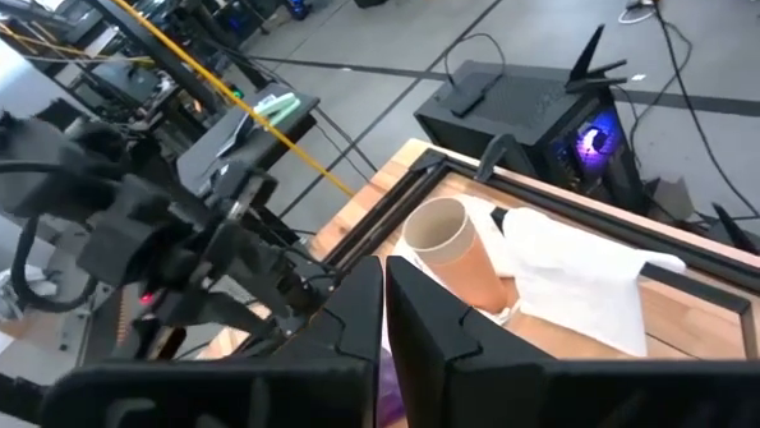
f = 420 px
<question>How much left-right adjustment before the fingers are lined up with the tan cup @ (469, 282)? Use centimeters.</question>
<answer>right by 13.4 cm</answer>
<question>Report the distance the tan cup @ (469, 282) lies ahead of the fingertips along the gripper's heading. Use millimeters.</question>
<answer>~335 mm</answer>
